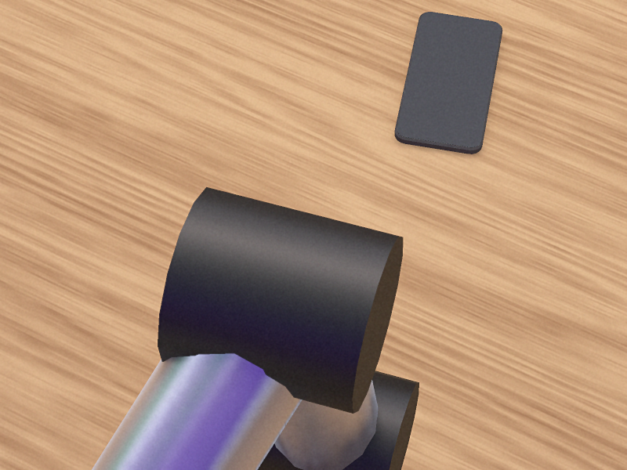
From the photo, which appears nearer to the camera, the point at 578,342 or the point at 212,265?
the point at 212,265

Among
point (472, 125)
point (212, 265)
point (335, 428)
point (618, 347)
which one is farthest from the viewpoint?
point (472, 125)

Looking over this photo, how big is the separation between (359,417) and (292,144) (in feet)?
1.761

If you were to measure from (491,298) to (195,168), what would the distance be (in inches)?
11.06

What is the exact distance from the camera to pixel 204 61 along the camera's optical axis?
5.515 ft

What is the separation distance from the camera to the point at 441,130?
1.626 metres

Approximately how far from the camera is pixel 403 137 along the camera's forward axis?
5.316 feet

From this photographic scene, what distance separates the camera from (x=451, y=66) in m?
1.674

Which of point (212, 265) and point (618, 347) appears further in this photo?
point (618, 347)

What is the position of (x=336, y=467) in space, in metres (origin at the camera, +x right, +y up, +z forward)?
(0.015, -0.150, 1.200)

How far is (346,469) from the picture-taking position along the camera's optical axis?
1.210 m

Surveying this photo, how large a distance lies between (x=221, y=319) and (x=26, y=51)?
32.44 inches

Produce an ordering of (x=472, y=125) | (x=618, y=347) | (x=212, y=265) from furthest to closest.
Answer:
(x=472, y=125)
(x=618, y=347)
(x=212, y=265)

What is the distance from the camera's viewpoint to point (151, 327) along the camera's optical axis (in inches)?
58.95

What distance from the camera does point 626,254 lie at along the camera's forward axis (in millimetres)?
1556

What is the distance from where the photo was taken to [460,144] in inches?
63.64

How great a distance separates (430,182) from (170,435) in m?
0.706

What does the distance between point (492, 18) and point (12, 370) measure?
22.42 inches

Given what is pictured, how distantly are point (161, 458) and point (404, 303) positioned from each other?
60.9 cm

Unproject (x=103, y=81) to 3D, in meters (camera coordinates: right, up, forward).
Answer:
(-0.188, 0.138, 1.663)

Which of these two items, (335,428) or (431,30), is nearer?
(335,428)

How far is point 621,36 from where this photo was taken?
1715 mm

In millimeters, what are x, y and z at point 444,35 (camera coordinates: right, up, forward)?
(120, 182, 1698)
